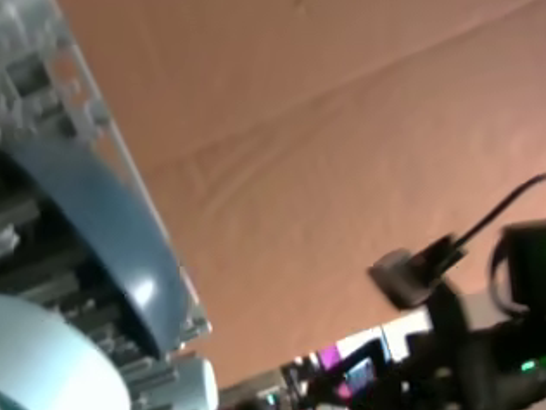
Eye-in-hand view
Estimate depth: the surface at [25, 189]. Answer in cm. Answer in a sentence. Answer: I'd say 33.6 centimeters.
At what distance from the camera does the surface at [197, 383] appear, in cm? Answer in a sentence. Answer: The surface at [197, 383] sits about 54.1 centimeters away.
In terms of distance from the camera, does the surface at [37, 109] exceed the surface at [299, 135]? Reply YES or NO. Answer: NO.
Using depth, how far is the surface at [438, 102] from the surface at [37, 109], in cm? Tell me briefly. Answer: Roughly 56.3 centimeters.
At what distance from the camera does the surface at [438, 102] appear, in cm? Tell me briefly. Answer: 86.2 centimeters.
